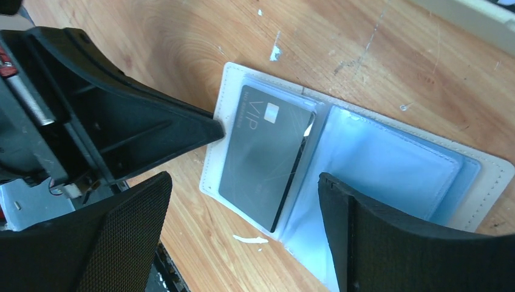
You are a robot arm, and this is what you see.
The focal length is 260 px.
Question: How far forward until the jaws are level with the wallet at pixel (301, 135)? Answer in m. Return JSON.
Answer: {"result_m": 0.020}

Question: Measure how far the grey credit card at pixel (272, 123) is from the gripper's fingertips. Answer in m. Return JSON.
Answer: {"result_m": 0.039}

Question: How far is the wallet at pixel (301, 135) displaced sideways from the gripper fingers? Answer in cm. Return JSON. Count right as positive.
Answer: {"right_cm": 3.3}

